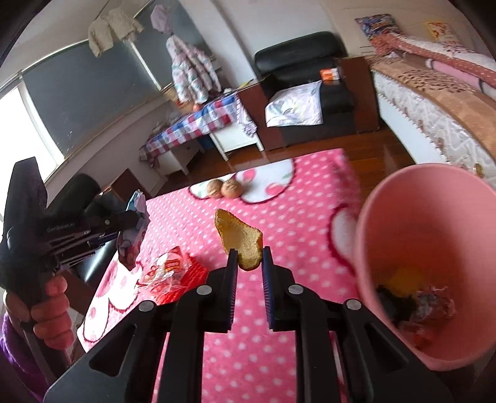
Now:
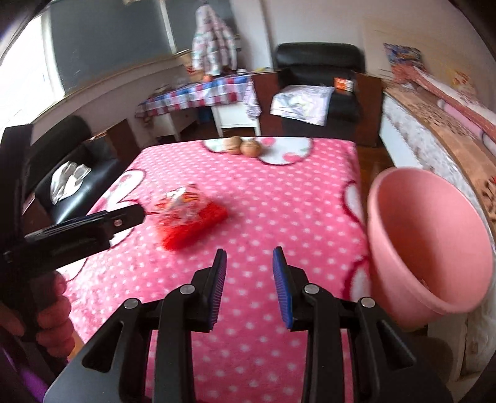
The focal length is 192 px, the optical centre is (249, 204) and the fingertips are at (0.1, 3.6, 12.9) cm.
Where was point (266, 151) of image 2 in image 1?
[247, 187]
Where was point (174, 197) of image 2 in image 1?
[160, 264]
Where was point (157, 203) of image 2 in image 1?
[148, 271]
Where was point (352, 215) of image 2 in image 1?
[340, 258]
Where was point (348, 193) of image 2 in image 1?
[335, 227]
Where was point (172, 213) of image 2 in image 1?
[160, 281]
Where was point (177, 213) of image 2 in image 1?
[163, 282]
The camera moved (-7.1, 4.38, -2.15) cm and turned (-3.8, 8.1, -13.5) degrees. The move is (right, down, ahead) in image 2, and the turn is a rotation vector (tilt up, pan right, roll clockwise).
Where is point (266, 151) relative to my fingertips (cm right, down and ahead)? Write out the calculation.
Same point in image 1: (247, 187)
Lens distortion: small
Corrected for the turn = (247, 187) rotated by (3.8, -8.1, 13.5) degrees = (225, 171)
Disparity in x = 225 − 266 = -41 px
Pixels from centre = 225 − 249 = -24 px
Depth = (focal length × move right − pixels from centre × move ahead) ÷ disparity = (192 × (-7.1) − (-24) × (-2.15)) ÷ (-41) = (-1363.2 − 51.6) ÷ (-41) = -1414.8 ÷ (-41) = 34.5 cm
Right of the camera ≈ 3.2 cm
Down from the camera ≈ -9.8 cm
From the fingertips = (right, down, depth) − fingertips = (3.2, -9.8, 34.5) − (0.1, 3.6, 12.9) = (3.1, -13.4, 21.6) cm
If I closed now, would that point be between the fingertips? no
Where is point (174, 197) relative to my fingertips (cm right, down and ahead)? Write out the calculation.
Same point in image 1: (160, 264)
Lens distortion: too large to triangulate
Estimated depth ≈ 23.9 cm
Right of the camera ≈ -9.8 cm
Down from the camera ≈ -0.9 cm
From the fingertips = (right, down, depth) − fingertips = (-9.8, -0.9, 23.9) − (0.1, 3.6, 12.9) = (-9.9, -4.5, 11.0) cm
If I closed now, would that point be between the fingertips? no
